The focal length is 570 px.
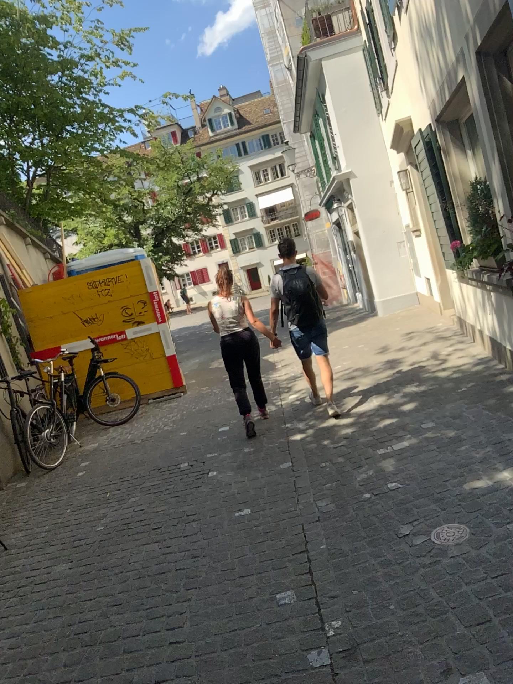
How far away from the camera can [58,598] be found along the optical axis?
3098 mm

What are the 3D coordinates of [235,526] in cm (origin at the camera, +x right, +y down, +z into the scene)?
(-14, 115, 353)

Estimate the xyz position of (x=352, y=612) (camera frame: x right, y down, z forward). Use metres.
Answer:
(0.40, 1.13, 2.39)

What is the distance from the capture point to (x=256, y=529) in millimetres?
3412

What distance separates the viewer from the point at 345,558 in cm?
281

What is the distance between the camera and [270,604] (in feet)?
8.53

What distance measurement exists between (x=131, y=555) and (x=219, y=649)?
48.0 inches

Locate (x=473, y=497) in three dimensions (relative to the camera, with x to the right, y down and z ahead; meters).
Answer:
(1.14, 0.83, 3.03)

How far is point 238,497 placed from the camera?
13.1 feet

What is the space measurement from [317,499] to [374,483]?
14.3 inches

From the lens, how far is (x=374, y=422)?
4824mm

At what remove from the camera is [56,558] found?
364 cm

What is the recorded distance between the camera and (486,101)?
386 cm

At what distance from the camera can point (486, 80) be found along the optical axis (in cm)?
381

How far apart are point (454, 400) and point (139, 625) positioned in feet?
10.1

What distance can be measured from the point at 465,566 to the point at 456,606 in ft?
0.88
